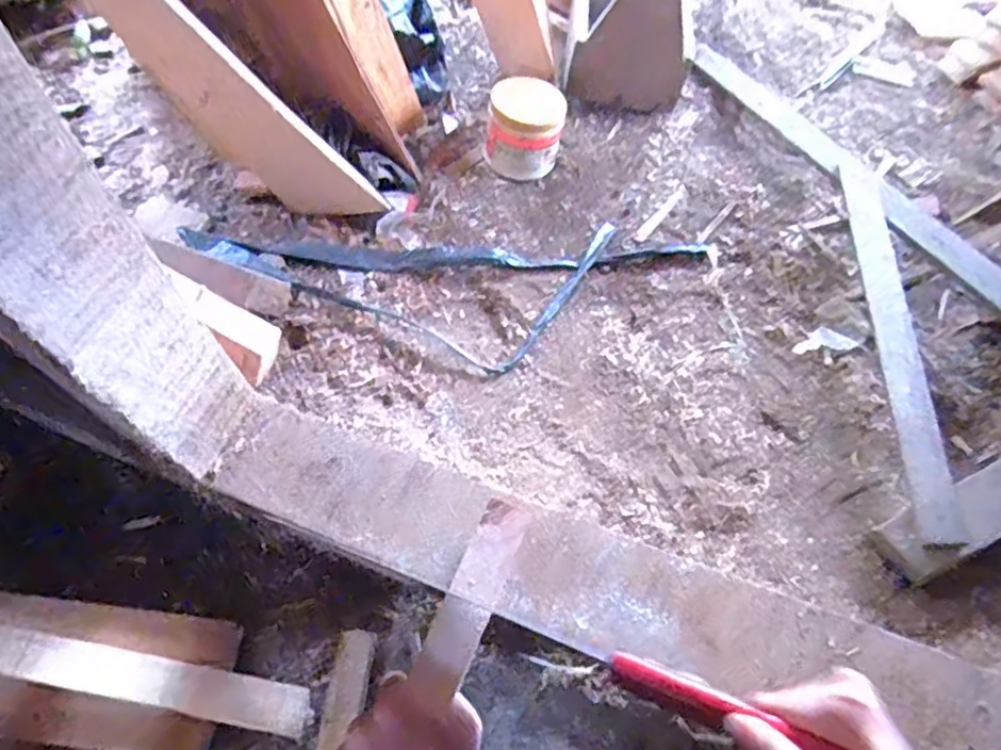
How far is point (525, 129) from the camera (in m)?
0.857
